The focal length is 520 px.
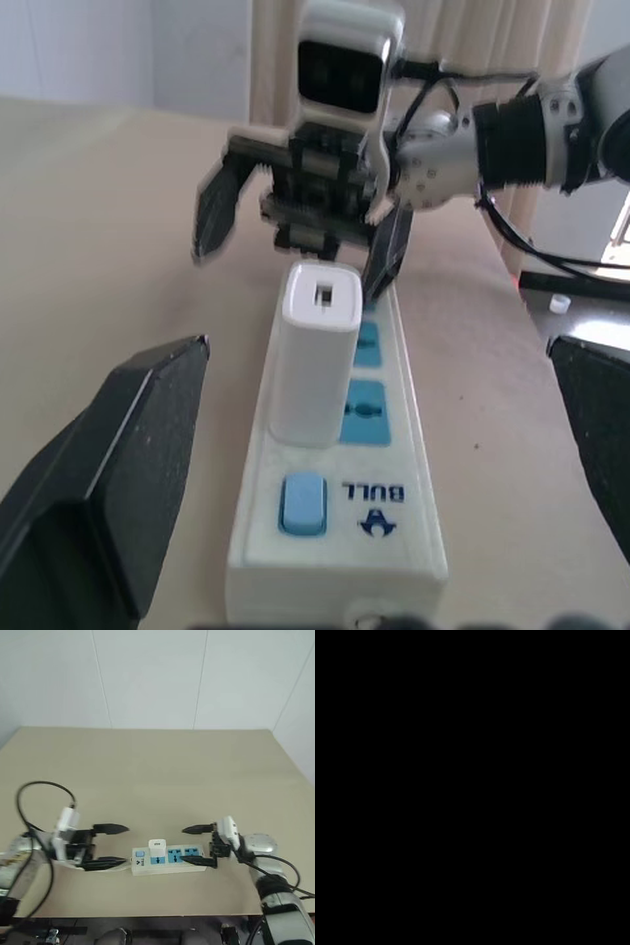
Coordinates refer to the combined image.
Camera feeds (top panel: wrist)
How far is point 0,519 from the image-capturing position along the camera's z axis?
0.190ft

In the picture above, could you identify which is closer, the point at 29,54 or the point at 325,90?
the point at 325,90

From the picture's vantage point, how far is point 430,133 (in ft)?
1.023

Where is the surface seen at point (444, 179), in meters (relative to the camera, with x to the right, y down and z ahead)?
(0.081, -0.085, 0.320)

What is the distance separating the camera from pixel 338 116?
25.1 cm

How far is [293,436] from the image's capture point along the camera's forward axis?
0.541ft

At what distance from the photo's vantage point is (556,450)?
21.3cm

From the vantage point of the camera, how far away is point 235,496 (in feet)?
0.601

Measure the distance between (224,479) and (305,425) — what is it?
0.047 meters

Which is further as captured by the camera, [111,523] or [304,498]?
[304,498]

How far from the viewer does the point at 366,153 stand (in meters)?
0.263

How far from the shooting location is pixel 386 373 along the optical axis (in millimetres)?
199

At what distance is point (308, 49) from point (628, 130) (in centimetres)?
17.2

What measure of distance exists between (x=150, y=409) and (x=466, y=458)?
165mm

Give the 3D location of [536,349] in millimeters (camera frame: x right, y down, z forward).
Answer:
(121, 19, 278)

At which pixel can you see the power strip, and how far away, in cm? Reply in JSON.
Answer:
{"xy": [348, 526], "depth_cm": 14.3}

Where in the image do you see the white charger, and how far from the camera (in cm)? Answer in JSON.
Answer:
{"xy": [315, 346], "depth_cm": 14.8}

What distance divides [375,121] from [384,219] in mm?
48

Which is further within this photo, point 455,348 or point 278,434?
point 455,348
